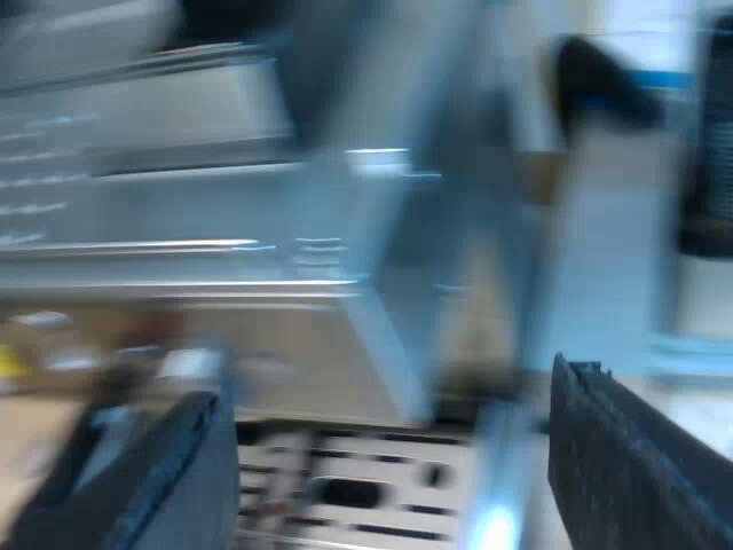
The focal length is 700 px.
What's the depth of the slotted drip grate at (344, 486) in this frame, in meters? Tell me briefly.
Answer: The slotted drip grate at (344, 486) lies at roughly 0.481 meters from the camera.
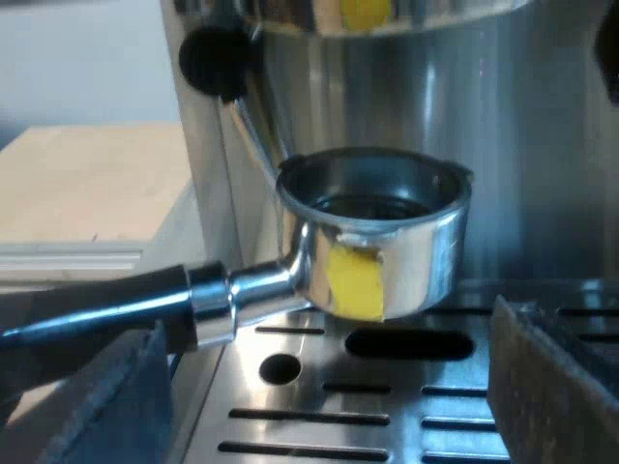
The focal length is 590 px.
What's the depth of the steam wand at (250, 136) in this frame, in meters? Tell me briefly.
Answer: The steam wand at (250, 136) lies at roughly 0.255 meters from the camera.
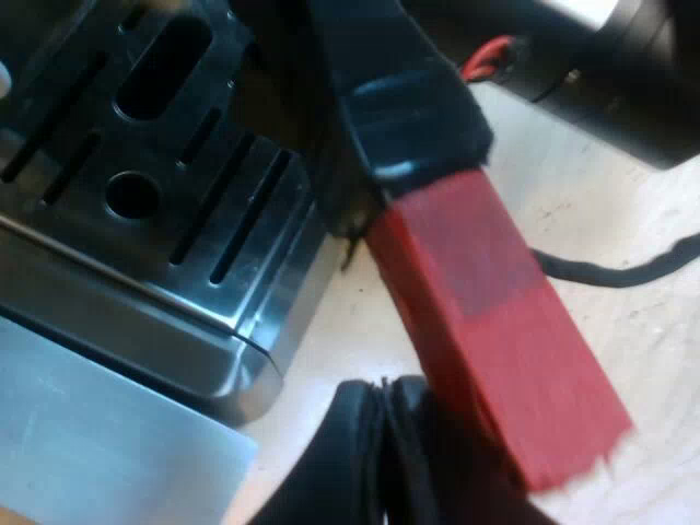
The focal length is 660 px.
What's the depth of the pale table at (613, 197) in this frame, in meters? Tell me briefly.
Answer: The pale table at (613, 197) lies at roughly 0.359 meters from the camera.
